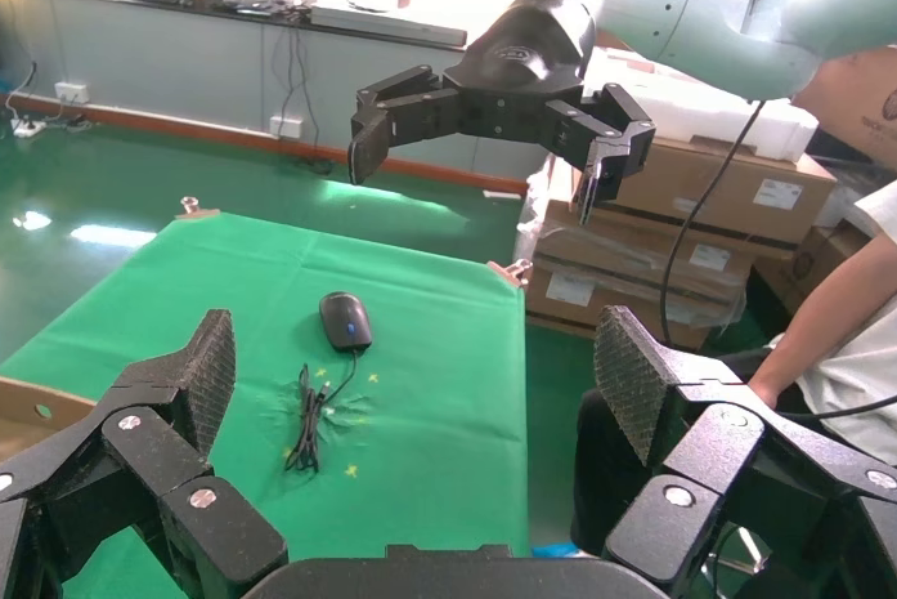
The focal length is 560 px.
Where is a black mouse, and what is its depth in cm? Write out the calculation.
Pixel: (345, 321)
Endpoints: (324, 327), (368, 319)
Apparent size = √((368 − 324)² + (327 − 319)²) = 45 px
Real size ≈ 5.7 cm
Distance from the camera = focal length × real size / apparent size = 560 × 5.7 / 45 = 70.9 cm
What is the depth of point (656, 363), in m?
0.12
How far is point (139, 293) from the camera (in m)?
0.76
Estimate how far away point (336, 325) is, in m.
0.71
